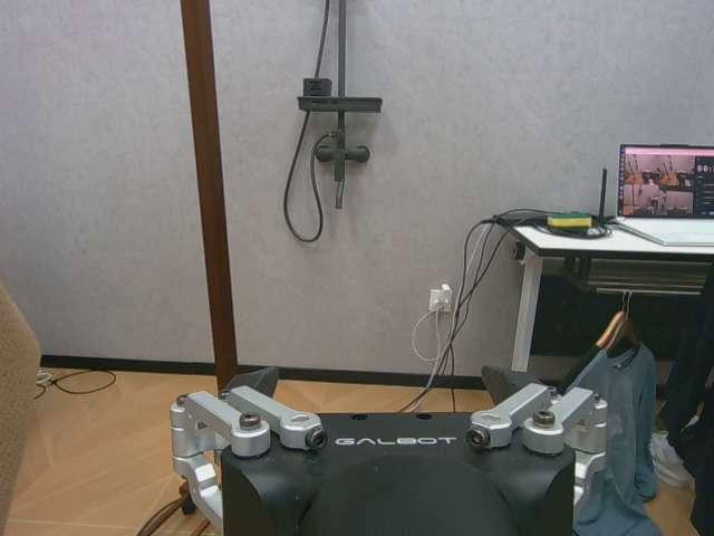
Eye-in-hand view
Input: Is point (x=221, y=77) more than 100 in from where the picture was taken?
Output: No
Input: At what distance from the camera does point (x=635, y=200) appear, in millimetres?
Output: 1339 mm
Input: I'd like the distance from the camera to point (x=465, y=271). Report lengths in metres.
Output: 1.656 m
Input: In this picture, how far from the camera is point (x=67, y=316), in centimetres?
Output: 184.9 cm
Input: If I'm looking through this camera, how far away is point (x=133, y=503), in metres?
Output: 1.249 m
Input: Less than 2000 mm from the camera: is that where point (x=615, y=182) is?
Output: Yes
